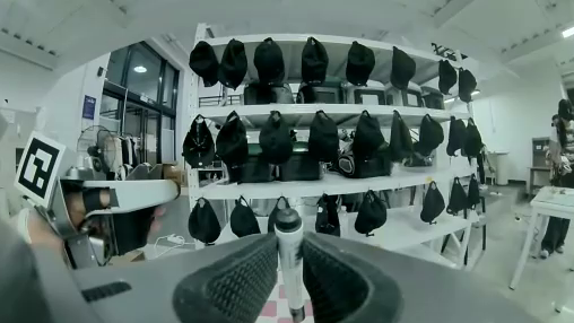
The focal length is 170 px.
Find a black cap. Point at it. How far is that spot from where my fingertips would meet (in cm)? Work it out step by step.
Where the fingertips would meet: at (276, 231), depth ≈ 10.7 cm
Black cap: at (268, 54), depth ≈ 75.4 cm
Ahead = object depth - fingertip depth = 75.4 - 10.7 = 64.7 cm
Right of the fingertips ≈ -8.5 cm
Down from the fingertips ≈ -51.5 cm
Total distance = sqrt(ahead^2 + right^2 + down^2) = sqrt(64.7^2 + (-8.5)^2 + (-51.5)^2) = 83.1 cm
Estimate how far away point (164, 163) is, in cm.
503.4
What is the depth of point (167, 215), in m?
2.297
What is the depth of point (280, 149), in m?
0.769
